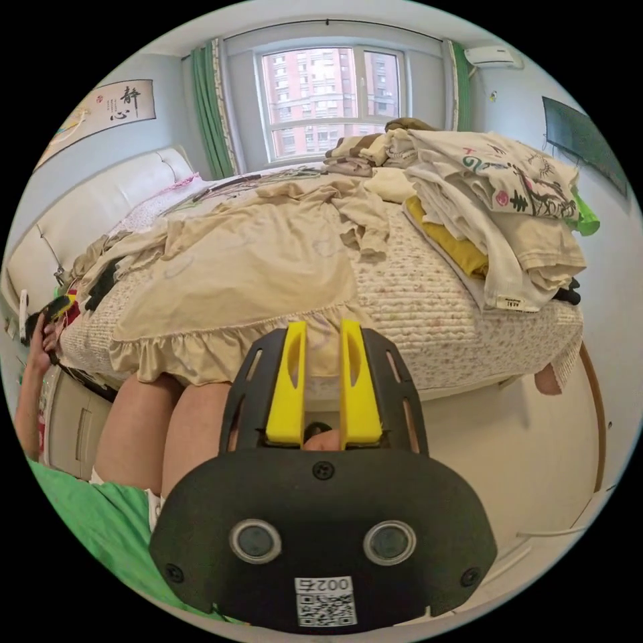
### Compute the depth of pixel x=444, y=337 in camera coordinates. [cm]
25.9

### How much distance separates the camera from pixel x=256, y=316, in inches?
10.1

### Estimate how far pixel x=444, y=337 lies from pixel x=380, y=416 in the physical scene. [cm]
25.6

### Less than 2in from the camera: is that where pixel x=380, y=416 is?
no

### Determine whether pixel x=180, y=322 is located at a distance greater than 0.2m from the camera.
yes

